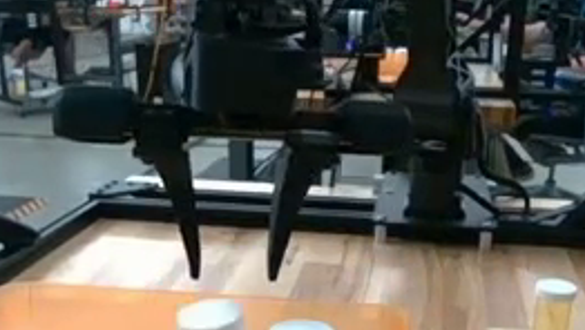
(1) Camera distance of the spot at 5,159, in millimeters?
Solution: It's 4362 millimeters away.
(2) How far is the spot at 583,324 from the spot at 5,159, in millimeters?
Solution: Estimated: 4257 millimeters.
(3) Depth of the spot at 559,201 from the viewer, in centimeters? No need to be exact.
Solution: It's roughly 77 centimeters from the lens.
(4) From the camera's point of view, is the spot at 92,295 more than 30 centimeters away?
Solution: yep
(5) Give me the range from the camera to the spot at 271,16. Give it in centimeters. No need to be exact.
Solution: Estimated at 39 centimeters.
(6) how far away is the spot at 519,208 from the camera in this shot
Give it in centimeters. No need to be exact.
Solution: Looks like 76 centimeters.
